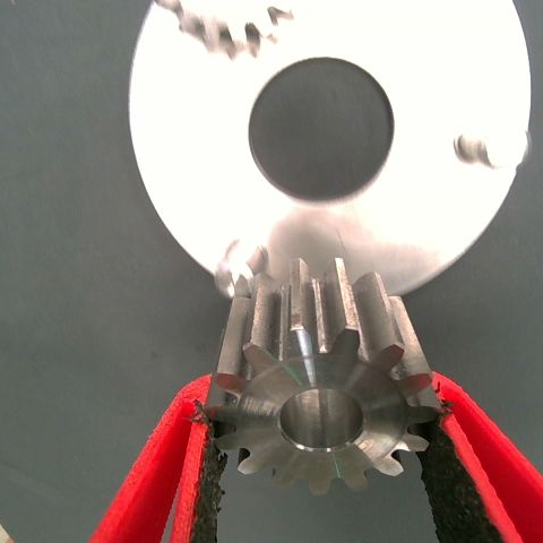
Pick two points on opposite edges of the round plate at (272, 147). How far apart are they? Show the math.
True size ≈ 11.1 cm
Edges: (135, 147), (454, 147)
Apparent size = 454 - 135 = 319 px
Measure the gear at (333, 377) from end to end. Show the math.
True size ≈ 4.0 cm
Edges: (221, 351), (438, 402)
Apparent size = √((438 - 221)² + (402 - 351)²) = 223 px
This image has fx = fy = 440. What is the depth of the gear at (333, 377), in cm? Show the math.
Distance from the camera = focal length · true size / apparent size = 440 · 4.0 / 223 = 7.9 cm
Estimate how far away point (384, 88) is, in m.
0.141
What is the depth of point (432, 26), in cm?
13.2
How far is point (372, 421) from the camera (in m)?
0.079
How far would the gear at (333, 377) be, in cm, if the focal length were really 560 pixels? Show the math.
Distance from the camera = focal length · true size / apparent size = 560 · 4.0 / 223 = 10.0 cm
